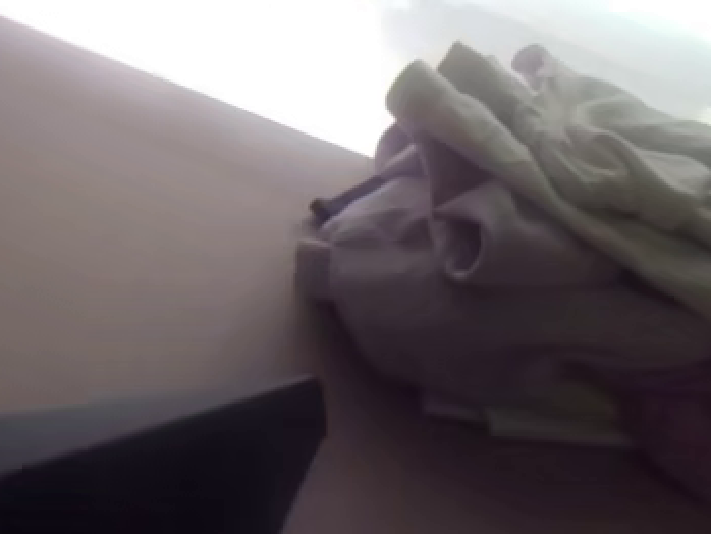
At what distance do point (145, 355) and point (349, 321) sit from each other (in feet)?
0.318

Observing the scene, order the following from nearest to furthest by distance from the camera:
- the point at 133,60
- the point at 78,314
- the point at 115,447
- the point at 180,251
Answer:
the point at 115,447
the point at 78,314
the point at 180,251
the point at 133,60

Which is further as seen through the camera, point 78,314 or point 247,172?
point 247,172

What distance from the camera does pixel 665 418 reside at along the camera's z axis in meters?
0.300

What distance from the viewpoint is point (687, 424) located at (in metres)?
0.297

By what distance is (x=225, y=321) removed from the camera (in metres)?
0.330

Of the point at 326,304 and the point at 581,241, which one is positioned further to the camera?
the point at 326,304

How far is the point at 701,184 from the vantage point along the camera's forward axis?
28.4 centimetres

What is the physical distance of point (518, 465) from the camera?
298mm

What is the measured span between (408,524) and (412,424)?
2.30 inches

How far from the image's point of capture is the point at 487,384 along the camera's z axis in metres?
0.301

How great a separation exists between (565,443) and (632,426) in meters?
0.034

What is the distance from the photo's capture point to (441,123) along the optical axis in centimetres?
28.8

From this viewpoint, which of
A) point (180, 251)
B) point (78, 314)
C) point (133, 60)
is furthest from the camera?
point (133, 60)

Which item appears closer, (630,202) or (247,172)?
(630,202)

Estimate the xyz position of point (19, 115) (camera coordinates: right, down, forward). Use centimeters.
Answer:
(-23.8, -9.6, 43.7)

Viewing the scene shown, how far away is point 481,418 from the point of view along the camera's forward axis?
305 millimetres

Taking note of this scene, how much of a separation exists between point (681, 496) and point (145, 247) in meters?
0.297

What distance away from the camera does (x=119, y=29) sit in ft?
2.311

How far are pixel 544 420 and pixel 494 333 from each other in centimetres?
5.6

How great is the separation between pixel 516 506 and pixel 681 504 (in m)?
0.089

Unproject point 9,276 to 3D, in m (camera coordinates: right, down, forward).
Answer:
(-0.167, 0.007, 0.304)

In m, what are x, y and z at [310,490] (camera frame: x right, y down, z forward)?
(-0.020, 0.083, 0.256)
